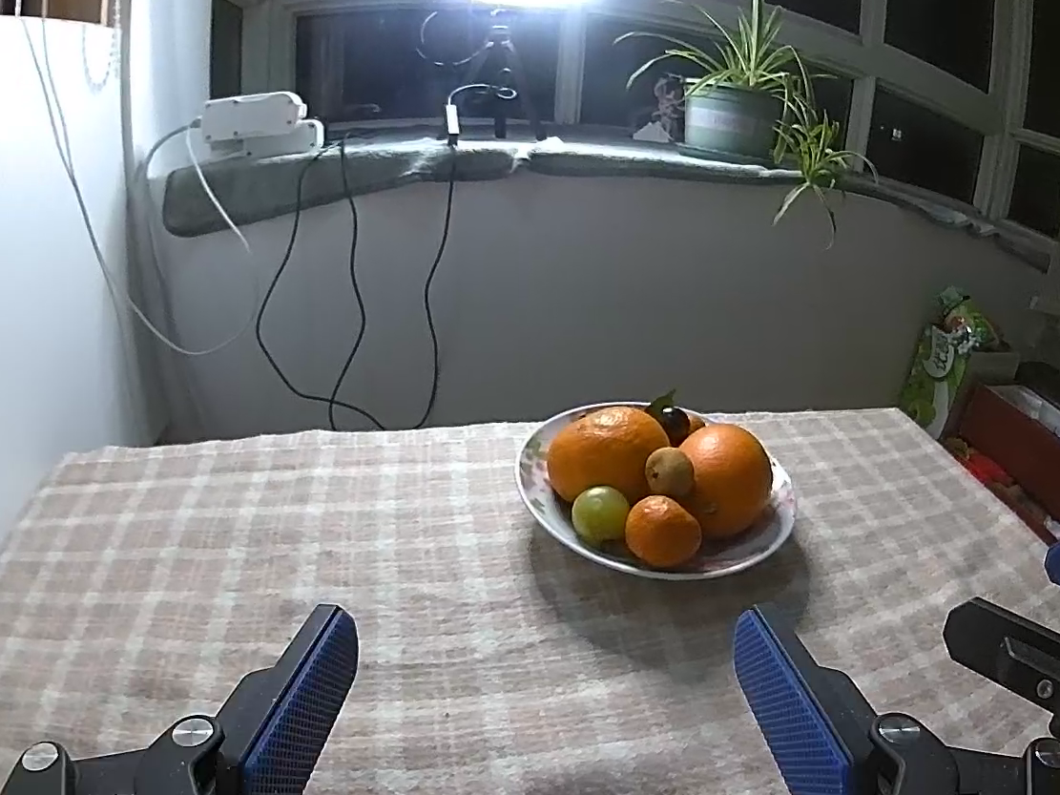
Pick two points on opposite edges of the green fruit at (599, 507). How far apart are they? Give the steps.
True size: about 3.3 cm
Opposite edges: (592, 546), (604, 486)
Size in the image = sqrt((604 - 592)^2 + (546 - 486)^2) = 61 px
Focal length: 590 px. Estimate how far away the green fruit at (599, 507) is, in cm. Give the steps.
Distance = focal length * true size / size in the image = 590 * 3.3 / 61 = 31.9 cm
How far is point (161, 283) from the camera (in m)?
0.582
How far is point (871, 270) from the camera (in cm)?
77.7
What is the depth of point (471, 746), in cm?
23.4
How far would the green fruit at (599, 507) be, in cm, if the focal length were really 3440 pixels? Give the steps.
Distance = focal length * true size / size in the image = 3440 * 3.3 / 61 = 186.1 cm
